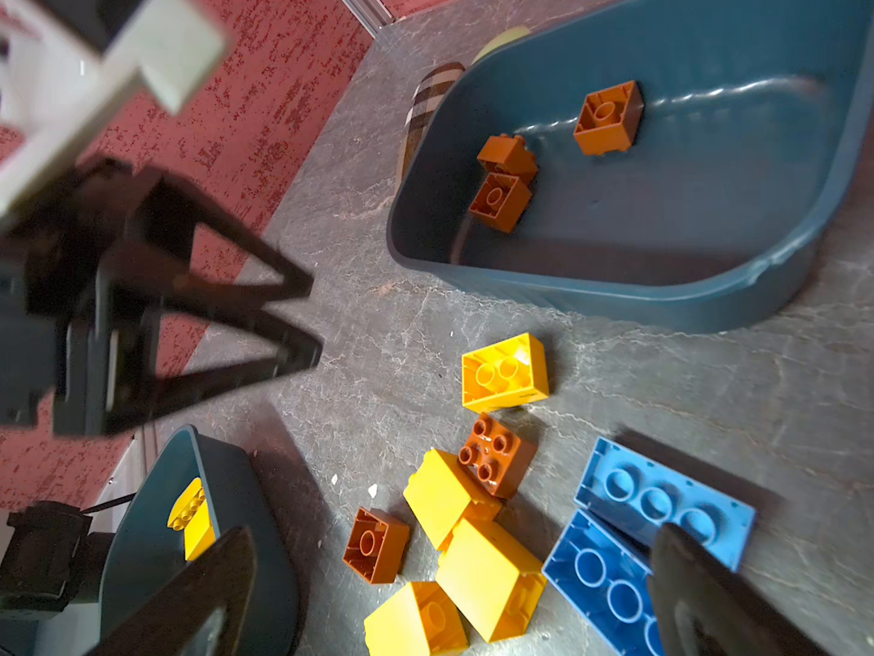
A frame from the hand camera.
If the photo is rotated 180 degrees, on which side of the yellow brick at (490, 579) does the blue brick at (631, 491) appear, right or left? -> Left
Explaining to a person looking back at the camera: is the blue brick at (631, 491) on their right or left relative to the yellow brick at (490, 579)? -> Left
